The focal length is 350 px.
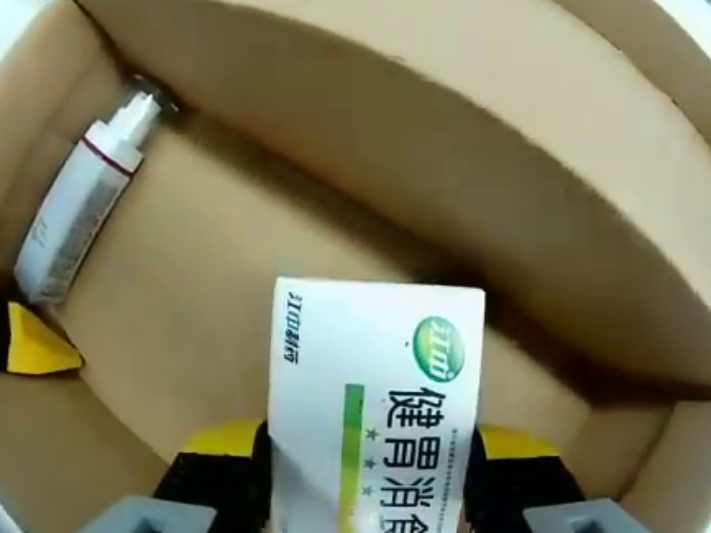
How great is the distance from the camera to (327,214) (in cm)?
13.9

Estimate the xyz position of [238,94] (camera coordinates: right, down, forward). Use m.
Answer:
(-0.038, -0.058, 0.100)

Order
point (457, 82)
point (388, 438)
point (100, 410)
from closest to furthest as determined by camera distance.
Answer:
point (457, 82) < point (388, 438) < point (100, 410)

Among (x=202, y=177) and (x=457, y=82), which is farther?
(x=202, y=177)

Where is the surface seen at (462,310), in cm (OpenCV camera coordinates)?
(3.1, 1.3, 9.7)

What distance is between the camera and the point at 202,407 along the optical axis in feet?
0.426

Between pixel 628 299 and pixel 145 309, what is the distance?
0.178 m

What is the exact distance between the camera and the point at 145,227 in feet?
0.463

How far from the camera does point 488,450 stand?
0.269 feet

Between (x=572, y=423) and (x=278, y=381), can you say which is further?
(x=572, y=423)

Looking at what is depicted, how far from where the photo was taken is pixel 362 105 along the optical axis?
7.2cm

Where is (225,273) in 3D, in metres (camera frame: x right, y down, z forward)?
(-0.054, 0.003, 0.138)

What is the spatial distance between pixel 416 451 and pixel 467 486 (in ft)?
0.069

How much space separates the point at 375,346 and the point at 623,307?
71 millimetres

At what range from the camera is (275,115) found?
0.102 meters

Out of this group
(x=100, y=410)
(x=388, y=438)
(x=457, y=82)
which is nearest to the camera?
(x=457, y=82)

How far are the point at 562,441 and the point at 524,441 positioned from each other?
0.224 ft

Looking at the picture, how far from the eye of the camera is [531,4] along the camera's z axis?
9.1 cm

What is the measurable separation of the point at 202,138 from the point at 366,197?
0.087m

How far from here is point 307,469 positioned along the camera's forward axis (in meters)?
0.090

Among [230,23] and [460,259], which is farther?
[460,259]

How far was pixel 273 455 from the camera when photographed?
0.298ft

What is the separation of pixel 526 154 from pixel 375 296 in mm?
58
